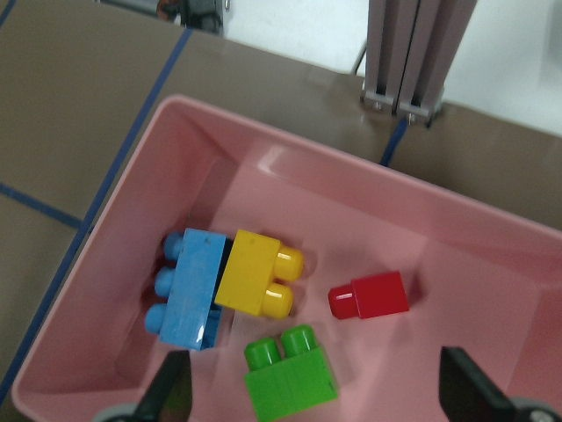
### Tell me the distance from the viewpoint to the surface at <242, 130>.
0.297 meters

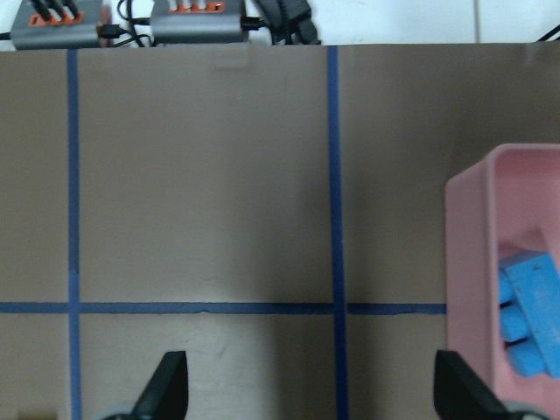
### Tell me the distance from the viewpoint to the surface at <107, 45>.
0.435 meters

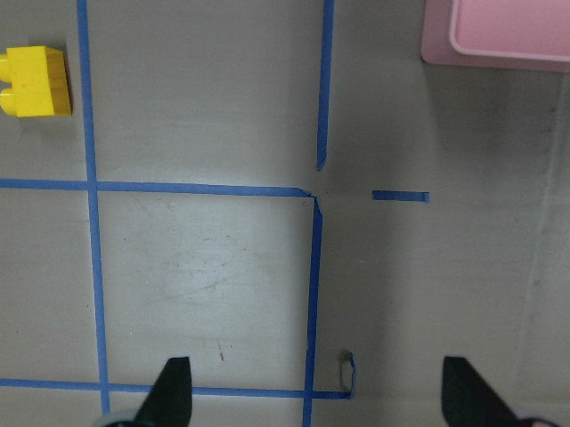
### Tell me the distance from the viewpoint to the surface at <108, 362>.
0.478 meters

